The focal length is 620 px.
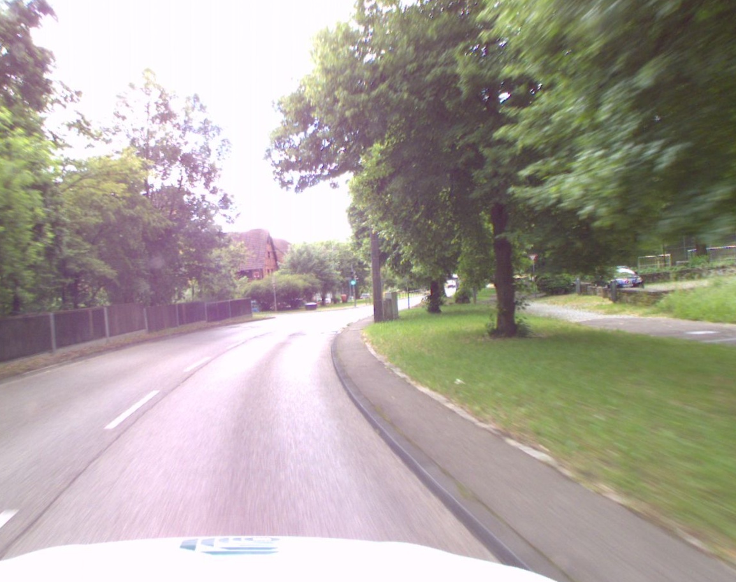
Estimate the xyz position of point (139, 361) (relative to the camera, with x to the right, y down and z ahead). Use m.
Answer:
(-5.78, 1.77, 14.75)

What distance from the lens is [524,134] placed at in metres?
9.59

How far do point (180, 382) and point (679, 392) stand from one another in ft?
25.1

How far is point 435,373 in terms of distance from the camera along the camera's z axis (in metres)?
10.5

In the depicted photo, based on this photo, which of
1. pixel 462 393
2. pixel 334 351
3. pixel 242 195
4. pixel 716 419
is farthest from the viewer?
pixel 242 195

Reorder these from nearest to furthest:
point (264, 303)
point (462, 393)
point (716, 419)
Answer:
1. point (716, 419)
2. point (462, 393)
3. point (264, 303)

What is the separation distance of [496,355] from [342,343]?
26.0ft

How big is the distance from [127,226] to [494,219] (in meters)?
13.4

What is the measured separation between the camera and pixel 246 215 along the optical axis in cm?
3096

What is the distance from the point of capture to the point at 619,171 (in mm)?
7415

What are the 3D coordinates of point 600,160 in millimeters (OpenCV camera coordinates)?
(2383, -1384, 7515)

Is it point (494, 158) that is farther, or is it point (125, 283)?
point (125, 283)

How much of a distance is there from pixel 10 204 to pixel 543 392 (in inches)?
378

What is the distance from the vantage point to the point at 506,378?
934 cm

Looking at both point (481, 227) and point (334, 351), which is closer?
point (334, 351)

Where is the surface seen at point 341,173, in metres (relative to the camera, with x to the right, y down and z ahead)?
(-0.74, -2.74, 14.84)

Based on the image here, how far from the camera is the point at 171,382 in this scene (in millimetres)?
11203

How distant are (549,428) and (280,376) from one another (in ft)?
21.9

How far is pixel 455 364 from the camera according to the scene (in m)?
11.1

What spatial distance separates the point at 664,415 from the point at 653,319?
49.6 feet

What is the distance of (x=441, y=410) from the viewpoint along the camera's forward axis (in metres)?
7.92

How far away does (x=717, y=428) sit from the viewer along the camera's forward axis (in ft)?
19.4

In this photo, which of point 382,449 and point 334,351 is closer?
point 382,449
